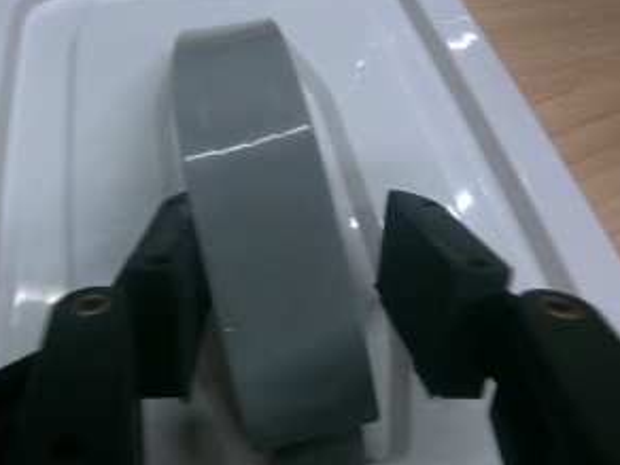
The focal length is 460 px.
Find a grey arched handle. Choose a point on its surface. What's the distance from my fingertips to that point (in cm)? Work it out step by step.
Where the fingertips would meet: at (294, 243), depth ≈ 11.4 cm
Grey arched handle: at (262, 202), depth ≈ 8.4 cm
Ahead = object depth − fingertip depth = 8.4 − 11.4 = -3.0 cm
Right of the fingertips ≈ -0.8 cm
Down from the fingertips ≈ -0.9 cm
Straight-line distance = √(ahead² + right² + down²) = √((-3.0)² + (-0.8)² + (-0.9)²) = 3.2 cm
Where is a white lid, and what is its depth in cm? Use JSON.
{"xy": [18, 170], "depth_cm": 13.0}
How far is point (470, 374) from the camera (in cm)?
7.7
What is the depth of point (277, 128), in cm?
8.6
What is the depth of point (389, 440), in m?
0.105
